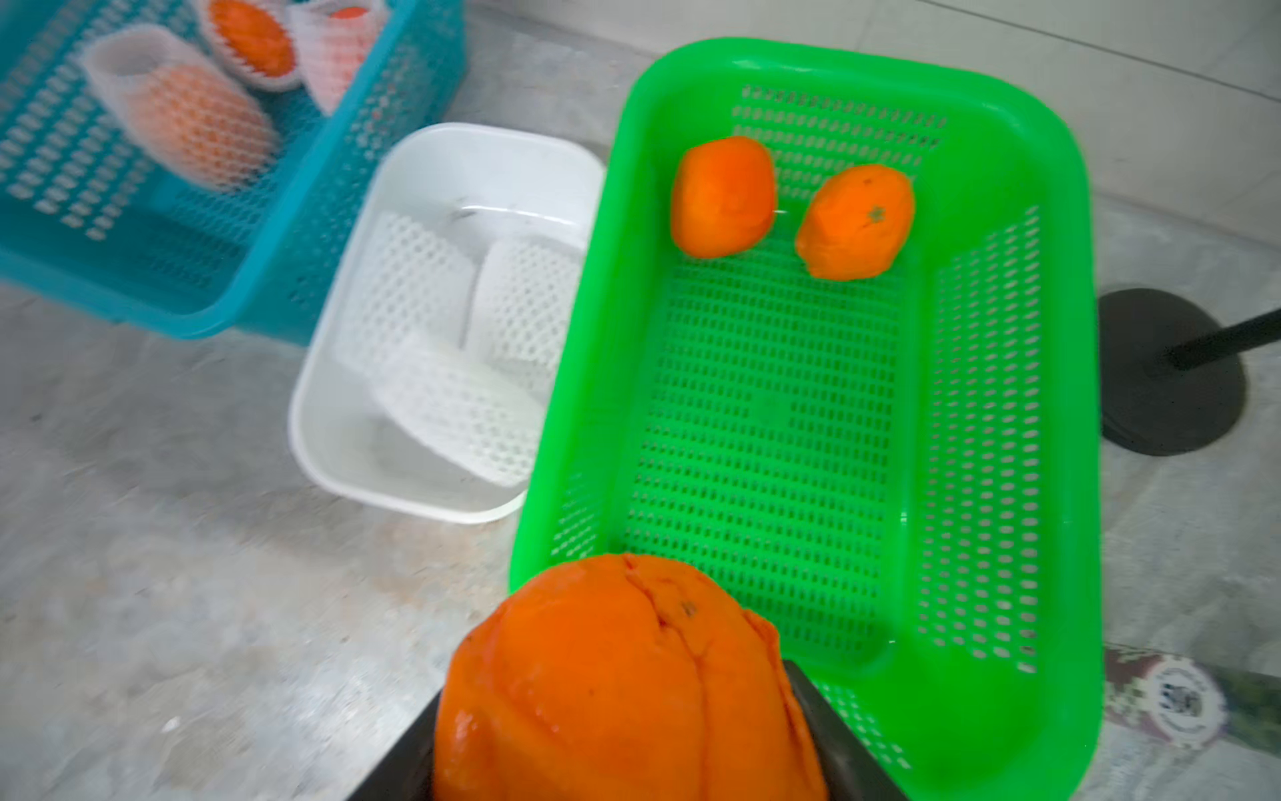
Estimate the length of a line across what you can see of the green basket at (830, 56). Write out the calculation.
True size ≈ 26.9 cm
Edges: (566, 341), (1099, 475)
Size in the image = √((1099 - 566)² + (475 - 341)²) = 550 px
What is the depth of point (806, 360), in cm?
33.1
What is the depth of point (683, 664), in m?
0.070
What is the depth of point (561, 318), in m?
0.306
